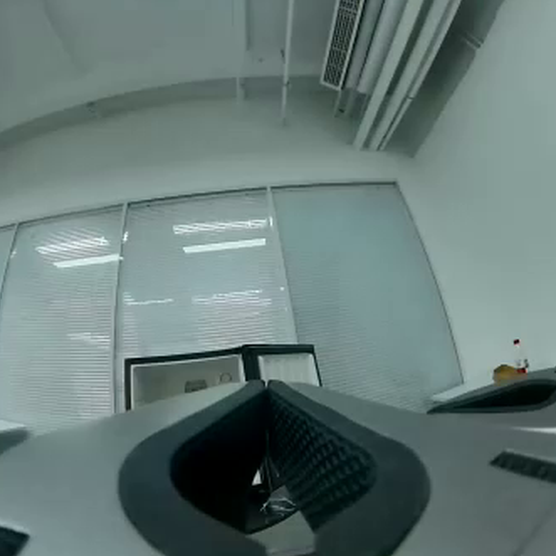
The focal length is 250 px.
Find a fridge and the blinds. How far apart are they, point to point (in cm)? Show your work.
Fridge: pixel (183, 377), depth ~ 94.5 cm
Blinds: pixel (202, 266), depth ~ 162.4 cm
Gap in the image plane ~ 42.2 cm
Depth gap = 162.4 - 94.5 = 67.9 cm
Straight-line distance = sqrt(gap in the image plane**2 + depth gap**2) = sqrt(42.2**2 + 67.9**2) = 79.9 cm
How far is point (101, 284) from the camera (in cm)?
153.5
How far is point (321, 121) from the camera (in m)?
2.231
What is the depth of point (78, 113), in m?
2.110
